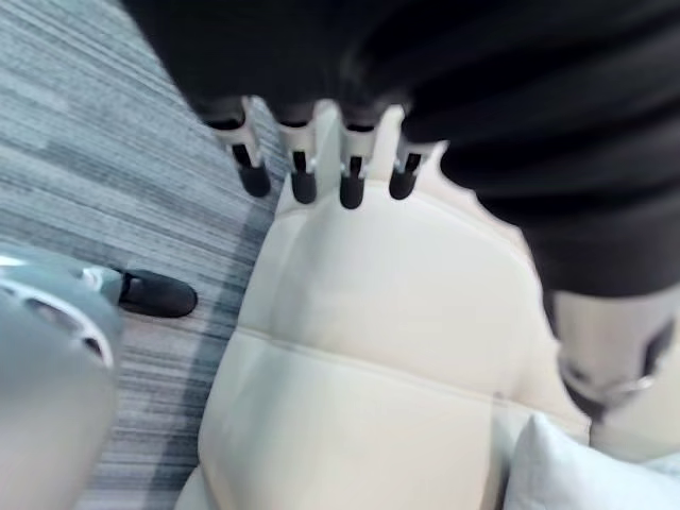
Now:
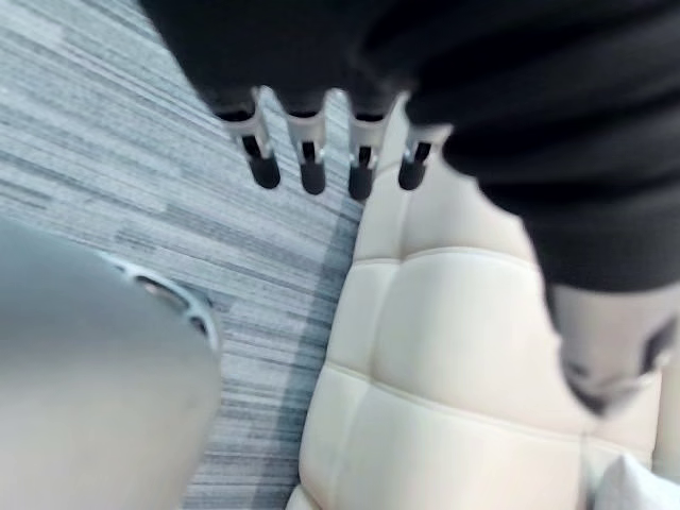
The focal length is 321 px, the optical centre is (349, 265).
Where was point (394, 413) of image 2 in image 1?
[272, 367]
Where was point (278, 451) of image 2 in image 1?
[184, 427]
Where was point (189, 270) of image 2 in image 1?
[73, 218]
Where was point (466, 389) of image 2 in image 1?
[346, 333]
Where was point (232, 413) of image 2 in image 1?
[125, 384]
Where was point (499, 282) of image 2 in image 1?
[394, 214]
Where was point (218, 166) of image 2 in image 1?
[115, 104]
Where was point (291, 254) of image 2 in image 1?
[206, 210]
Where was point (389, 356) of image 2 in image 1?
[280, 307]
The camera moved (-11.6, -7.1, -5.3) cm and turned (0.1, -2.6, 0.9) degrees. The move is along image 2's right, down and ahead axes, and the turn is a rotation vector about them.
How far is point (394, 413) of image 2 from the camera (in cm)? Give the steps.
In image 1: (272, 367)
Lens distortion: small
Without the rotation = (272, 367) rotated by (-0.1, 2.6, -0.9) degrees = (289, 368)
Parallax in x = 289 - 394 = -105 px
Pixels from centre = 289 - 349 = -60 px
Depth = (focal length * move right - pixels from centre * move ahead) / parallax = (321 * (-11.6) - (-60) * (-5.3)) / (-105) = (-3723.6 - 318) / (-105) = -4041.6 / (-105) = 38.5 cm
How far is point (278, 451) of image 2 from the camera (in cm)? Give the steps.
In image 1: (184, 427)
Lens distortion: small
Without the rotation = (184, 427) rotated by (-0.1, 2.6, -0.9) degrees = (204, 427)
Parallax in x = 204 - 278 = -74 px
Pixels from centre = 204 - 349 = -145 px
Depth = (focal length * move right - pixels from centre * move ahead) / parallax = (321 * (-11.6) - (-145) * (-5.3)) / (-74) = (-3723.6 - 768.5) / (-74) = -4492.1 / (-74) = 60.7 cm
